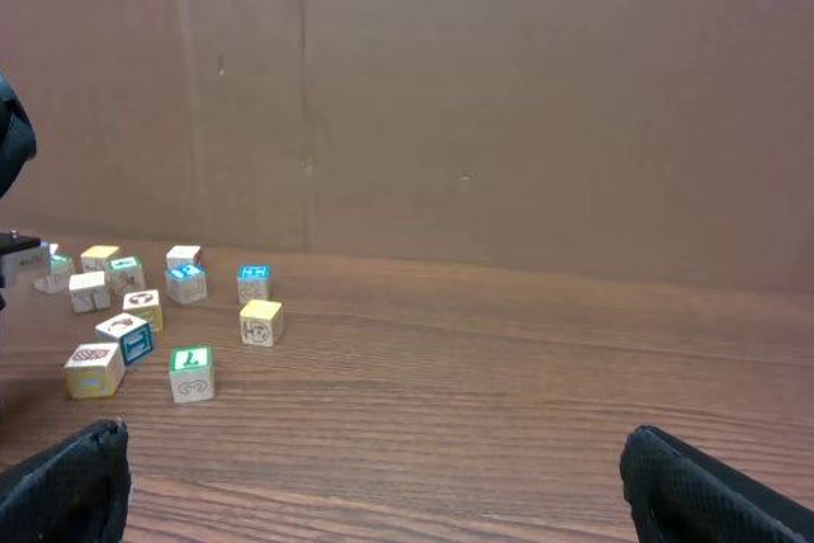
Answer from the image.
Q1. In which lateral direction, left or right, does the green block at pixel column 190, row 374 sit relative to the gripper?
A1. I'm going with left.

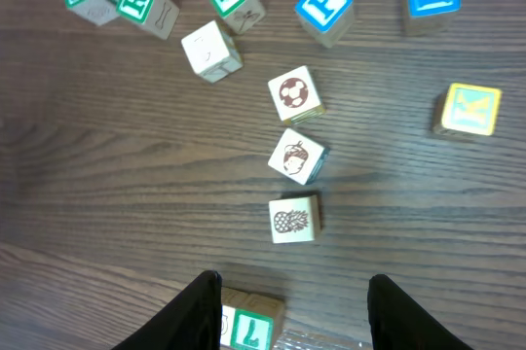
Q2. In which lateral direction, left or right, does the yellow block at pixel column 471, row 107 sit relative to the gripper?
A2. I'm going with right.

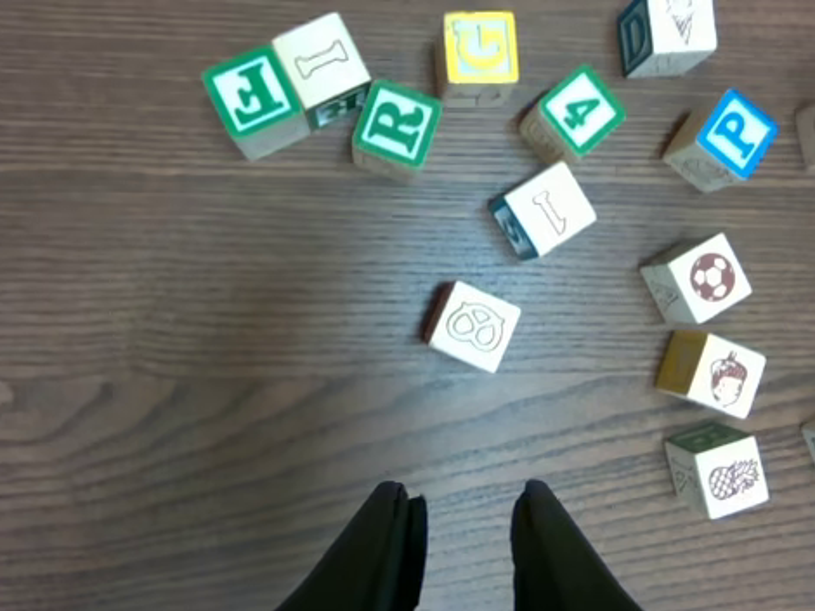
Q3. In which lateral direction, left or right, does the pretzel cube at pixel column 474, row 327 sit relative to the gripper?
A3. I'm going with right.

